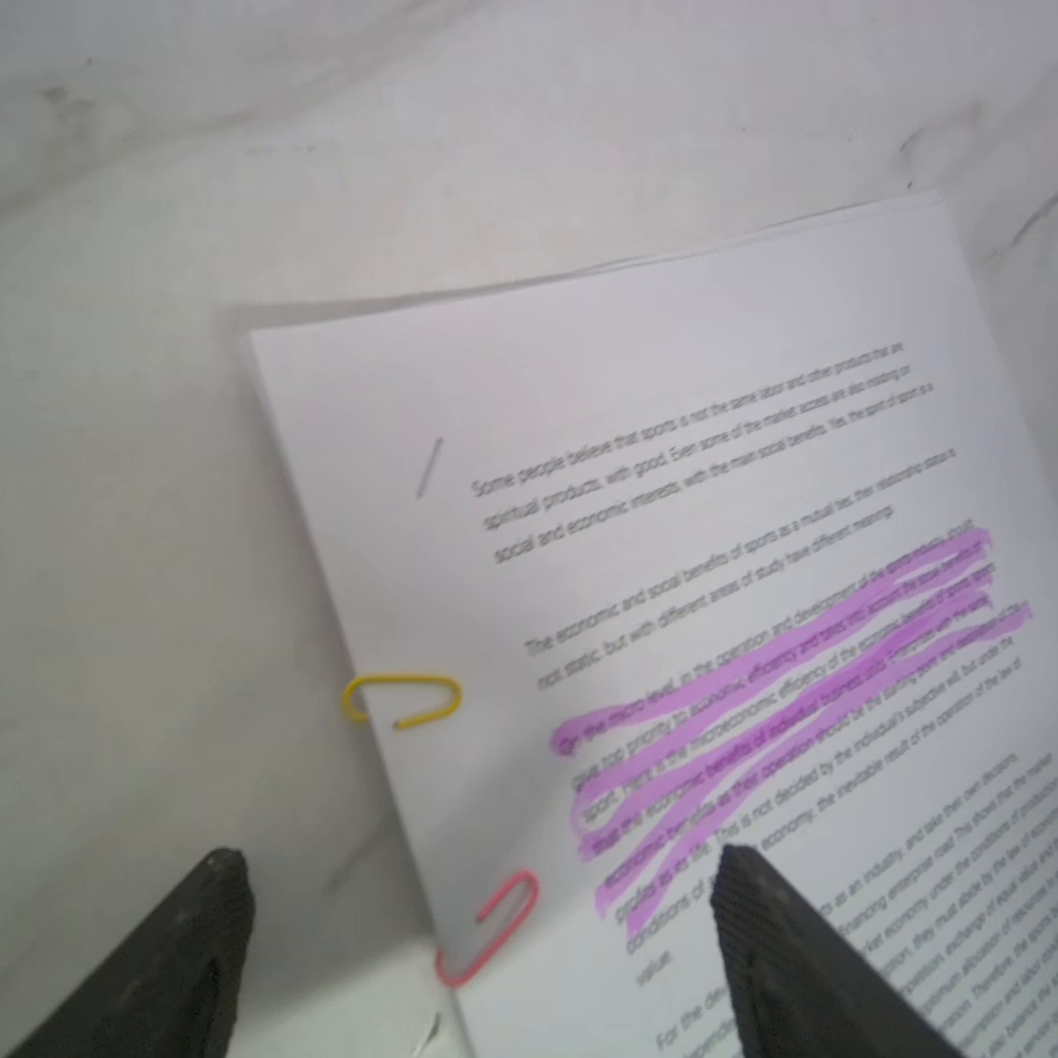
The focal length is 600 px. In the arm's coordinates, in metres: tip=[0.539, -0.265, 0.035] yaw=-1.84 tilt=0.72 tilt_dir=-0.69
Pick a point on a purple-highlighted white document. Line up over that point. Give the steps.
Purple-highlighted white document: pixel (688, 415)
Spot straight below the gripper: (441, 848)
Gap right in the picture ≈ 0.059 m
Gap up in the picture ≈ 0.083 m
Picture right, in the arm's axes = (cos(yaw), sin(yaw)) = (cos(-1.84), sin(-1.84)) = (-0.266, -0.964)
Picture up, in the arm's axes = (-sin(yaw), cos(yaw)) = (0.964, -0.266)
Move = gap right * picture right + gap up * picture up = 0.059 * (-0.266, -0.964) + 0.083 * (0.964, -0.266) = (0.064, -0.079) m
New position = tip + move = (0.539, -0.265) + (0.064, -0.079) = (0.603, -0.344) m
Length of the move = sqrt(0.064^2 + (-0.079)^2) = 0.102 m
Already lined up (within 0.02 m)? 0.102 >= 0.02, so no
